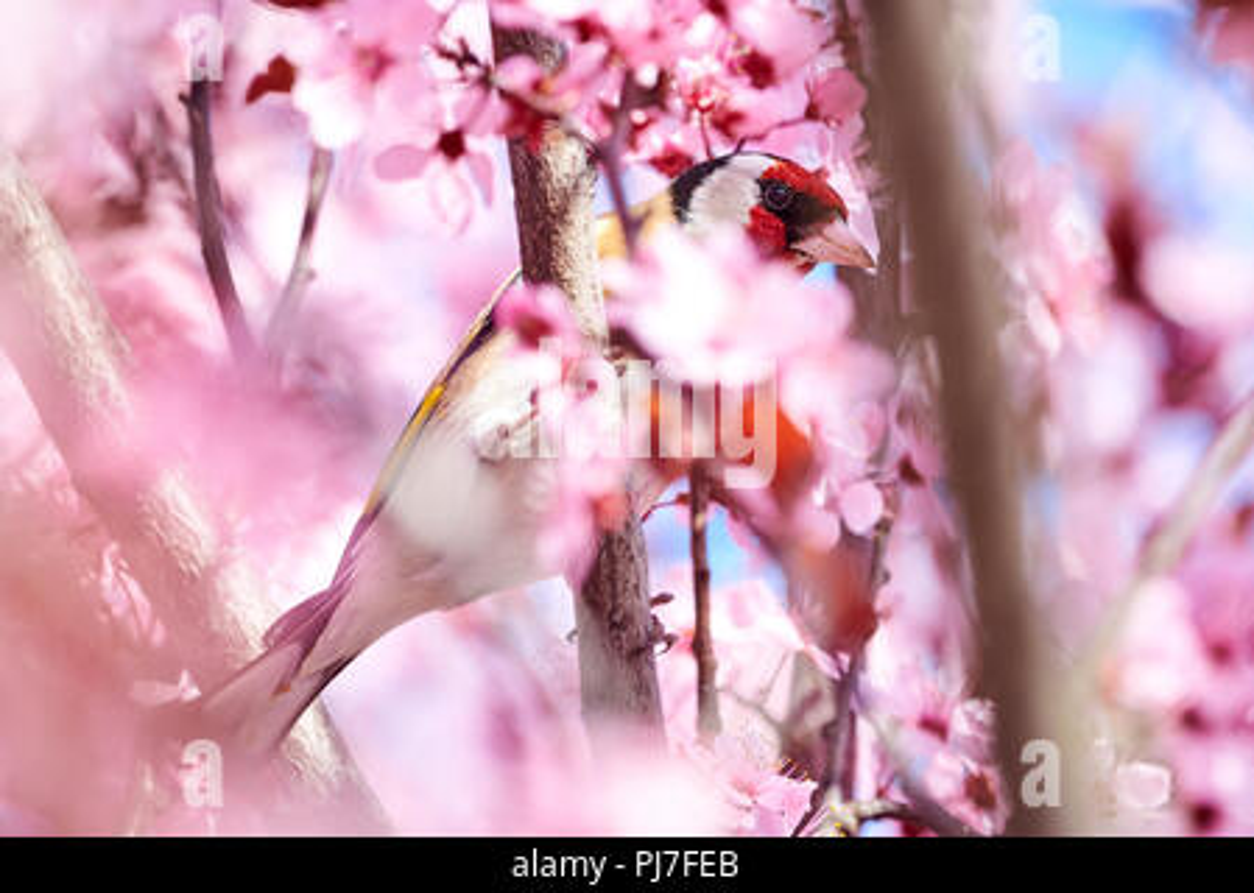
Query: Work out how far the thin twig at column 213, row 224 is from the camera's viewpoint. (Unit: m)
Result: 0.343
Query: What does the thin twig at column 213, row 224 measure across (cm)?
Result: 0.4
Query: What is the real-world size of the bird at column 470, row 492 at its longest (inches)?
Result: 5.1
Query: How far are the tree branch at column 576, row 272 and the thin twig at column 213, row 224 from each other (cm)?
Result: 6.8
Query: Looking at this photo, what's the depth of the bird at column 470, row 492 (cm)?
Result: 32.6
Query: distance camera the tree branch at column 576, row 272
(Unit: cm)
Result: 31.4
